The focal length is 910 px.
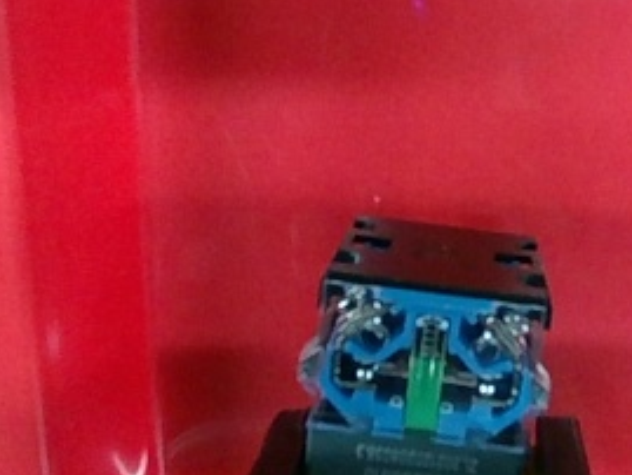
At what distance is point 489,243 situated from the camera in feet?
0.492

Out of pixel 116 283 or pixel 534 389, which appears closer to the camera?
pixel 534 389

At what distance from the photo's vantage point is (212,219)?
18.0 cm

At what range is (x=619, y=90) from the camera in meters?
0.160

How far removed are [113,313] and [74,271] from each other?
0.015 meters

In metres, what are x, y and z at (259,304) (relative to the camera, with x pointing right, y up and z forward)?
(-0.010, -0.013, 0.186)

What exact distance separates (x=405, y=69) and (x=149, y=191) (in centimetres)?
5.3

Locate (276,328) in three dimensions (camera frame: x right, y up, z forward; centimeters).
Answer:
(-0.7, -1.7, 18.7)

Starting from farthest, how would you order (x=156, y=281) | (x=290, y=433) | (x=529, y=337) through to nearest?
(x=156, y=281) > (x=290, y=433) > (x=529, y=337)

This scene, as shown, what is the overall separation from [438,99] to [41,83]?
0.067m

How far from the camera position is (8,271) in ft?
0.520

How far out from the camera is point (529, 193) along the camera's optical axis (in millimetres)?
170

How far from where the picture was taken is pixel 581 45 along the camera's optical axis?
15.8cm

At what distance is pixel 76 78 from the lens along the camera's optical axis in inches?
6.27

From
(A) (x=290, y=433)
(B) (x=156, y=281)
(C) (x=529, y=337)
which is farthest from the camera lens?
(B) (x=156, y=281)

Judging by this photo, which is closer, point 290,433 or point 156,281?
point 290,433

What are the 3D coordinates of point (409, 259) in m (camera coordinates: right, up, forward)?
(0.015, -0.003, 0.143)

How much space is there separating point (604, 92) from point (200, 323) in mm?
90

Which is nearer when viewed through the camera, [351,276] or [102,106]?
[351,276]

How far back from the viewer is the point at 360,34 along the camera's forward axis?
0.163m

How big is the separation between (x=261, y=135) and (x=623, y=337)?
0.082 m

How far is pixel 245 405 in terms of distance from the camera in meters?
0.195

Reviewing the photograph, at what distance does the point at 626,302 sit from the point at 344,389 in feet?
0.228
